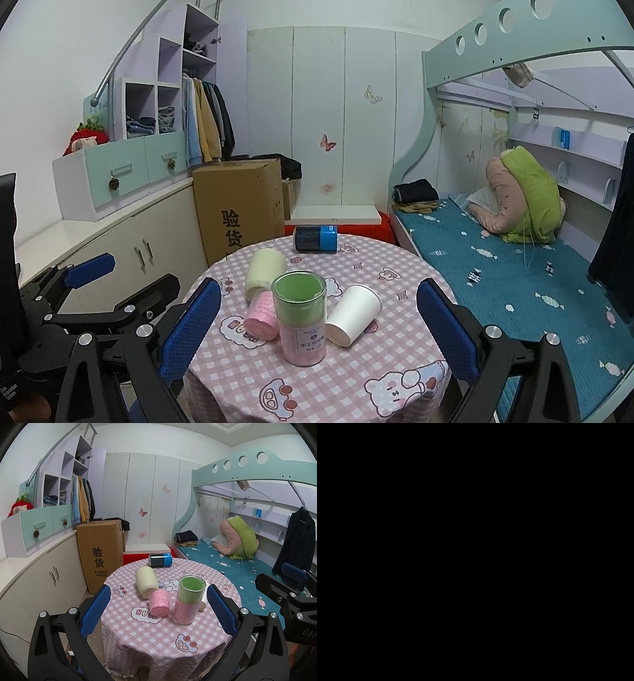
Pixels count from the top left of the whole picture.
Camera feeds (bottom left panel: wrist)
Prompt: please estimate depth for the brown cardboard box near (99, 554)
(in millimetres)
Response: About 1122 millimetres

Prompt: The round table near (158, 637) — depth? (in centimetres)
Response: About 25.5 centimetres

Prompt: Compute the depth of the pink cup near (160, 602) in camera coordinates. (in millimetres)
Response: About 313 millimetres

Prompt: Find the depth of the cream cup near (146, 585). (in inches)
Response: About 14.8 inches

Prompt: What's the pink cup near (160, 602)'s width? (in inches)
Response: About 2.3 inches

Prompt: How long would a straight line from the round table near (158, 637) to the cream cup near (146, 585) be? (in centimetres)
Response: About 17.0 centimetres

